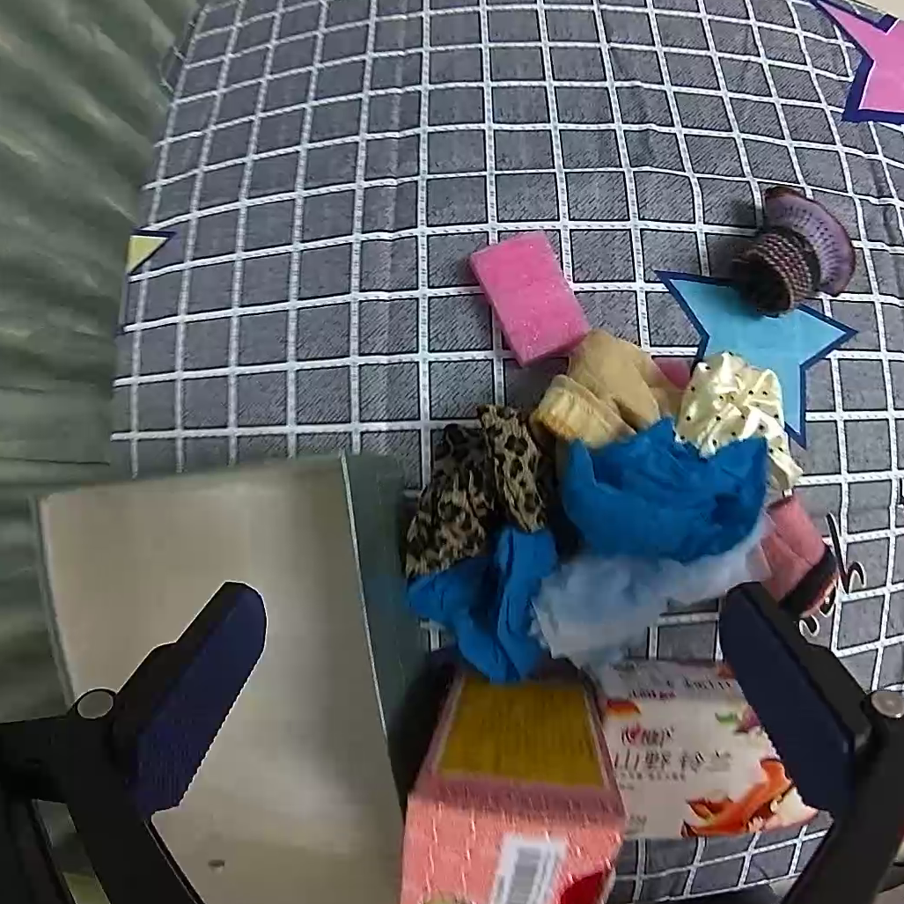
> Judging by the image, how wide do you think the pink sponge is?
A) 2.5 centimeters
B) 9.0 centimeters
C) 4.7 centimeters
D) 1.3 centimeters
C) 4.7 centimeters
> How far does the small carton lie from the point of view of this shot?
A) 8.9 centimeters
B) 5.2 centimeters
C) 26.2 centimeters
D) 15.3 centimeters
D) 15.3 centimeters
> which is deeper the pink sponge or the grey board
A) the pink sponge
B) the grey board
A) the pink sponge
